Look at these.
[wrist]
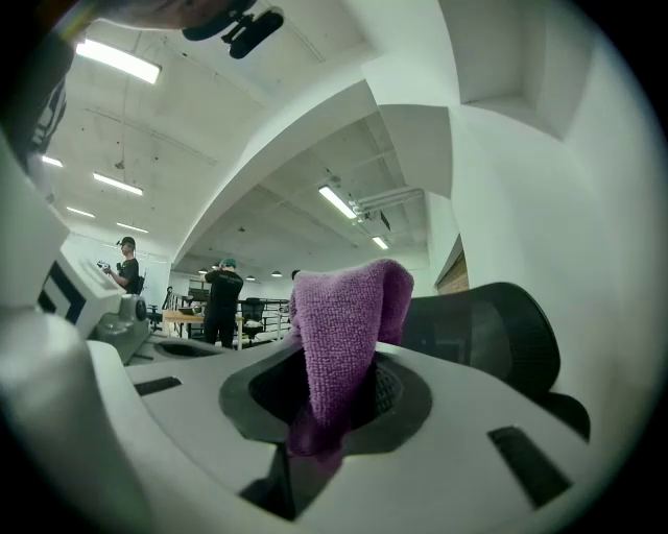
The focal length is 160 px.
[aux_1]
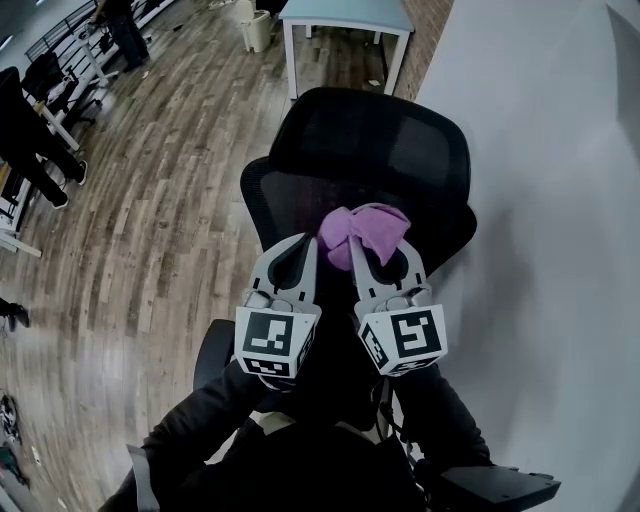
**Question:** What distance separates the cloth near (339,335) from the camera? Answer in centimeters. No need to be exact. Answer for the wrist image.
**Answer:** 7 centimetres

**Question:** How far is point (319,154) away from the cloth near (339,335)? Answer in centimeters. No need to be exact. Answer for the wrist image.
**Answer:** 273 centimetres

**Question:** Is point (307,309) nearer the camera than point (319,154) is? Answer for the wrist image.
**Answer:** yes

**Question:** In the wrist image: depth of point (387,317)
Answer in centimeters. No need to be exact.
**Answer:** 10 centimetres

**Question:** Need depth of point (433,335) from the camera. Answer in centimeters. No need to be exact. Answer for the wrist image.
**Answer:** 20 centimetres

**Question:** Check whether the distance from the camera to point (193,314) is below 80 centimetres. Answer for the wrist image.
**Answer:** no

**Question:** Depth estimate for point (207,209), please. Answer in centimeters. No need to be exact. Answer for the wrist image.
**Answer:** 165 centimetres

